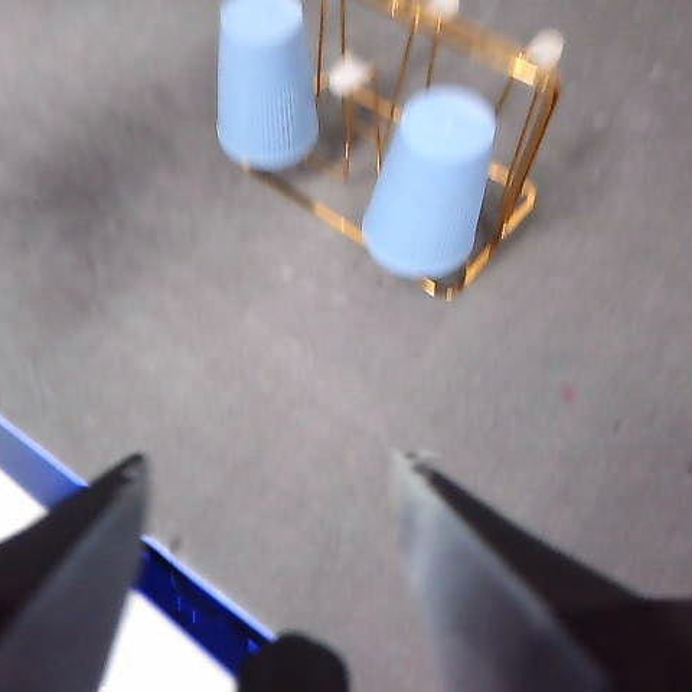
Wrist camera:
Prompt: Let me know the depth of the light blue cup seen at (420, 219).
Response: 423 mm

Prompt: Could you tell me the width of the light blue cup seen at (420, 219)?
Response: 65 mm

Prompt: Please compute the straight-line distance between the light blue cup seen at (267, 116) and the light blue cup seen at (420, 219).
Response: 138 mm

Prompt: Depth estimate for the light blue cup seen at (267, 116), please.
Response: 467 mm

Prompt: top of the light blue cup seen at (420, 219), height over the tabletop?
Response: 147 mm

